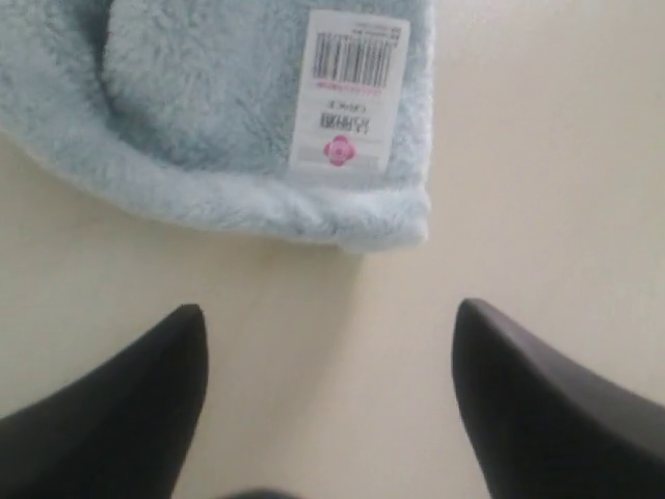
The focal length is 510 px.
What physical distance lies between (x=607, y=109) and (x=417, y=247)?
12.5cm

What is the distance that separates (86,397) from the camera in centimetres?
7.5

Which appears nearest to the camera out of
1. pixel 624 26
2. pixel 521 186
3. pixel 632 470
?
pixel 632 470

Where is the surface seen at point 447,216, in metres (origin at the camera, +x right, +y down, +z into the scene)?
(0.047, -0.004, 0.206)

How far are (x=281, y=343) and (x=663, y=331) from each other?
6.47 inches

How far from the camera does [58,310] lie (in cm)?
15.5

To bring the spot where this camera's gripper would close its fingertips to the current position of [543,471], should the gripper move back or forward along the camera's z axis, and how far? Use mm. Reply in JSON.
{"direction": "back", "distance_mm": 42}

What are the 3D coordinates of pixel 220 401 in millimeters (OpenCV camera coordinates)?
(-35, 55, 163)

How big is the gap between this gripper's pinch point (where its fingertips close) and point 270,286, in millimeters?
62

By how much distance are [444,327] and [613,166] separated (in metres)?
0.12

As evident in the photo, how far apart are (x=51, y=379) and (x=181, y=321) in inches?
2.96

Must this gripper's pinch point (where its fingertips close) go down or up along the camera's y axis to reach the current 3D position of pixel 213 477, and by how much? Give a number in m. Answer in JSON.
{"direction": "down", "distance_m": 0.044}

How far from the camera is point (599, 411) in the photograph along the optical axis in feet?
0.23

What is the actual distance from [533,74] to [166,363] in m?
0.21

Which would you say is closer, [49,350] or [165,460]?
[165,460]

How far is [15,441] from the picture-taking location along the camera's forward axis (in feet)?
0.20

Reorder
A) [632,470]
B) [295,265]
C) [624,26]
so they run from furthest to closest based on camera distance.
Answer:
[624,26], [295,265], [632,470]

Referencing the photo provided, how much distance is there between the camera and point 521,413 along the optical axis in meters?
0.09

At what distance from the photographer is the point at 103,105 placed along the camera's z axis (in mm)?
145

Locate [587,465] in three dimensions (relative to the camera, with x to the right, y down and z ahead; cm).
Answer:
(3.2, 3.0, 6.5)

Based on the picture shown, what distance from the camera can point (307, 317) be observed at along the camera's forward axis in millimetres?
177

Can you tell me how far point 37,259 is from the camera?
0.517 feet

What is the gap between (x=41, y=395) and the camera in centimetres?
14.9

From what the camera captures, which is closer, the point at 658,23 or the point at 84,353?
the point at 84,353

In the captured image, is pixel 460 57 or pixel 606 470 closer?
pixel 606 470

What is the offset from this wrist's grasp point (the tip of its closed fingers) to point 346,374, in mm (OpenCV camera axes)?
(4, 19, 56)

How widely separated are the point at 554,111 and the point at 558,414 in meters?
0.19
